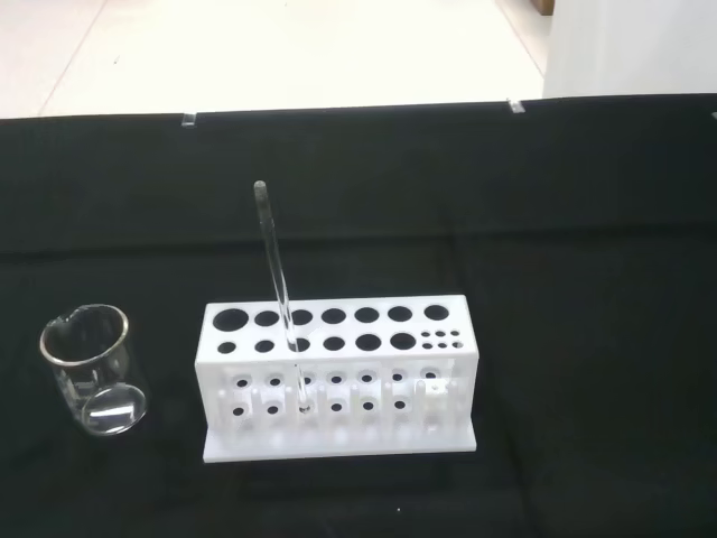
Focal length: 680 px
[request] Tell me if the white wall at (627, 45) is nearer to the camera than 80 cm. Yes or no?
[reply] No
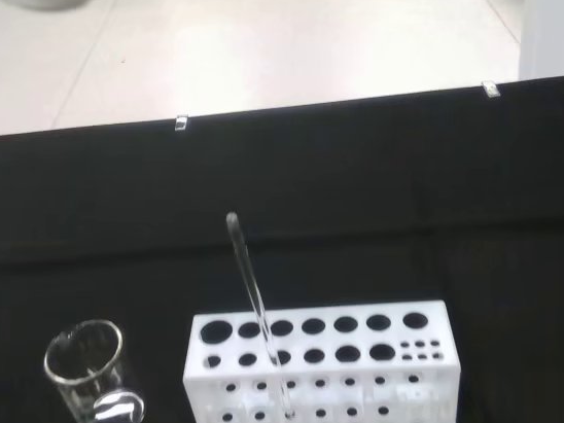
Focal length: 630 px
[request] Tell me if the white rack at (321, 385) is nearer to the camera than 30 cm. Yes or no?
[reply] No
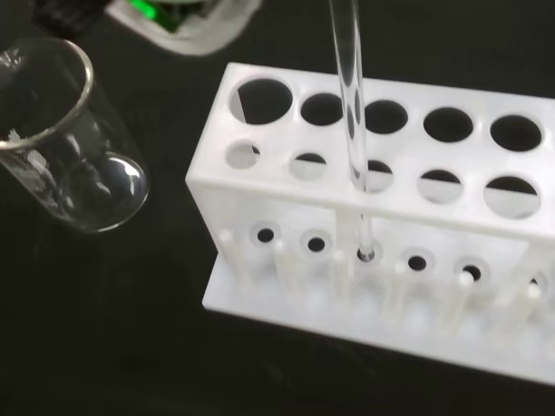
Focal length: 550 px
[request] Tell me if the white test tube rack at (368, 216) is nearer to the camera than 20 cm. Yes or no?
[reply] No
